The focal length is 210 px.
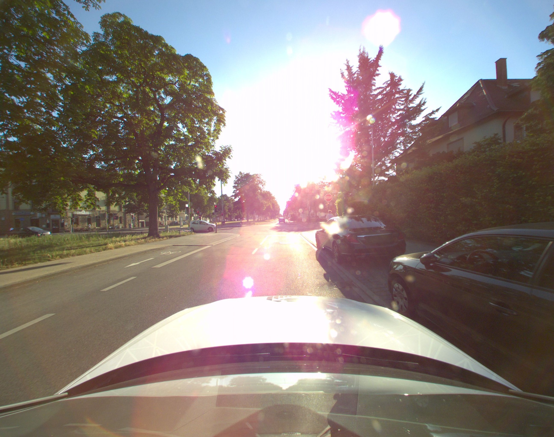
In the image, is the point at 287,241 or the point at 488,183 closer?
the point at 488,183

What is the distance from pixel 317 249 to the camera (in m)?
9.39

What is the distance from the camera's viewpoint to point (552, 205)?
439 centimetres

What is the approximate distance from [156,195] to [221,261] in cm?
1059

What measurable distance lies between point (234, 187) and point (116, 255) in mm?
48278

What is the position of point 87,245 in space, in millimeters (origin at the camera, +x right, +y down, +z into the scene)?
(-9891, 1418, 10577)

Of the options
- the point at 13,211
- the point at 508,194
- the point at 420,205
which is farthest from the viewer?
the point at 13,211

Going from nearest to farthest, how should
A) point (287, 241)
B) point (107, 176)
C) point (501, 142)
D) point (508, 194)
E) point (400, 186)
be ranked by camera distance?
point (508, 194), point (501, 142), point (400, 186), point (287, 241), point (107, 176)

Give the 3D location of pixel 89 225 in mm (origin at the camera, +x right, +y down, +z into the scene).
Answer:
(-44872, 1765, 48509)

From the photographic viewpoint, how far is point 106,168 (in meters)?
16.6

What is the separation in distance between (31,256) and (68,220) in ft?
176

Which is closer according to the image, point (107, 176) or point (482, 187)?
point (482, 187)

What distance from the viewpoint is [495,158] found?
5624mm

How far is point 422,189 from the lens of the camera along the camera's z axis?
8332mm

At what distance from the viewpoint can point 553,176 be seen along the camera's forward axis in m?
4.46

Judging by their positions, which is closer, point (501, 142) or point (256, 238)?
point (501, 142)

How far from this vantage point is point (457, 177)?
22.2ft

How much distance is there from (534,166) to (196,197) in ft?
248

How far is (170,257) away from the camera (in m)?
7.74

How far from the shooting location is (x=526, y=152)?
4935 millimetres

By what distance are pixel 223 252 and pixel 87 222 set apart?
62719mm

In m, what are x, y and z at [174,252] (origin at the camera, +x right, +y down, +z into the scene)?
(-4.69, 1.51, 9.11)

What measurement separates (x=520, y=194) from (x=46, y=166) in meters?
15.8
